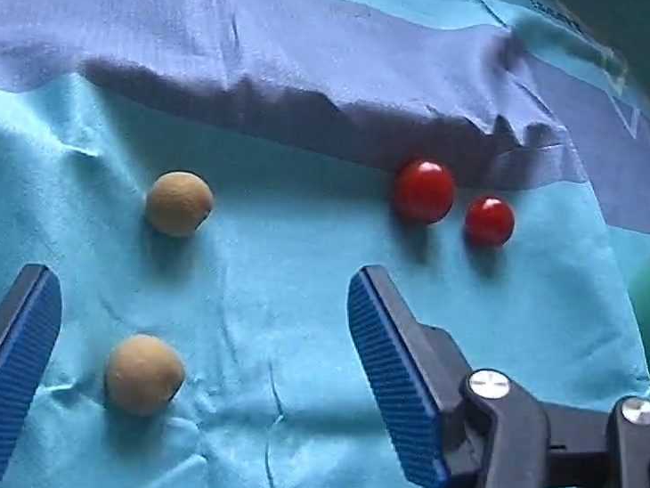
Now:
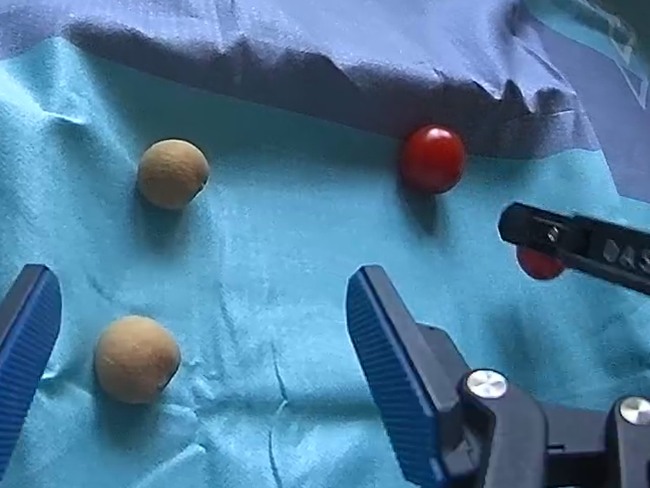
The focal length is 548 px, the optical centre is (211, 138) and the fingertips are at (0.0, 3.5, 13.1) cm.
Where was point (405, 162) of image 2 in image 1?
[398, 194]
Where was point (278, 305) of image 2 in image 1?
[275, 327]
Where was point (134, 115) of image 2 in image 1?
[144, 148]
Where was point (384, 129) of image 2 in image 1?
[377, 163]
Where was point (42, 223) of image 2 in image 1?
[59, 247]
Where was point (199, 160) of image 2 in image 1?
[203, 191]
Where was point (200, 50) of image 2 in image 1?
[206, 88]
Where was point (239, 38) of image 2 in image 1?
[243, 76]
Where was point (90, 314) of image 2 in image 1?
[101, 333]
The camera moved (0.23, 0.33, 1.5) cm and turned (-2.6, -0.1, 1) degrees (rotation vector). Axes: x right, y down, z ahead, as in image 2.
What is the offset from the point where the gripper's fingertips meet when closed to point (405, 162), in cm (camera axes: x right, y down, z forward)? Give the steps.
In image 1: (398, 194)
Lens distortion: small
With the camera's turn undone = (398, 194) rotated by (2.6, 0.1, -1) degrees = (399, 166)
Parallax in x = 399 - 405 = -6 px, too small to triangulate
Depth by eye: about 24.6 cm
Right of the camera: about 9.1 cm
Down from the camera: about 1.1 cm
Offset = (right, down, depth) - fingertips = (9.1, 1.1, 24.6) - (0.0, 3.5, 13.1) = (9.1, -2.4, 11.5) cm
Would the fingertips close on that exact spot? no
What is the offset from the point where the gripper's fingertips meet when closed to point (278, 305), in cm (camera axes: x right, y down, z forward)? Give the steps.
In image 1: (275, 327)
Lens distortion: small
With the camera's turn undone = (275, 327) rotated by (2.6, 0.1, -1) degrees = (278, 298)
Parallax in y = 298 - 305 = -7 px, too small to triangulate
Depth by eye: about 19.7 cm
Right of the camera: about 2.5 cm
Down from the camera: about 6.3 cm
Offset = (right, down, depth) - fingertips = (2.5, 6.3, 19.7) - (0.0, 3.5, 13.1) = (2.5, 2.8, 6.6) cm
Would the fingertips close on that exact spot? no
